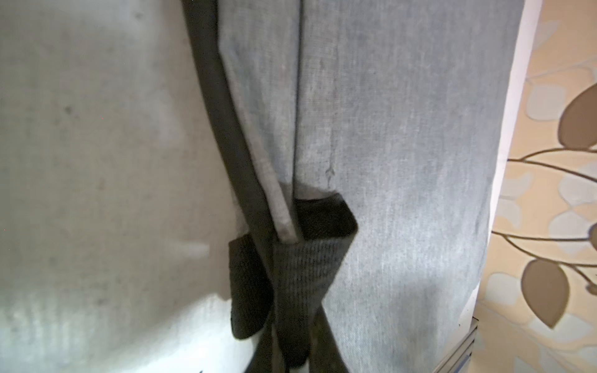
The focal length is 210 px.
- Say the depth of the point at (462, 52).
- Depth: 151 mm.
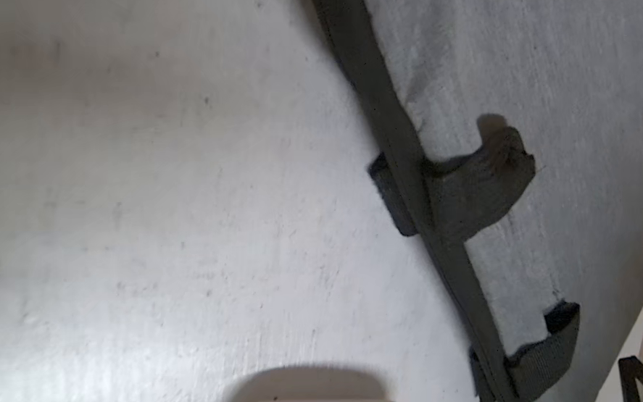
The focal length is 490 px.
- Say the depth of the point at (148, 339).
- Depth: 160 mm.
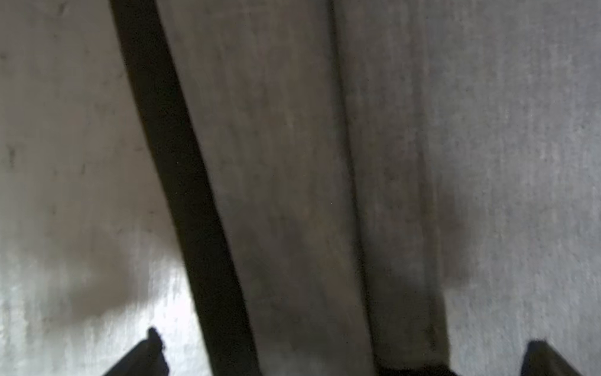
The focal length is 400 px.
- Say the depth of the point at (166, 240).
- Depth: 117 mm.
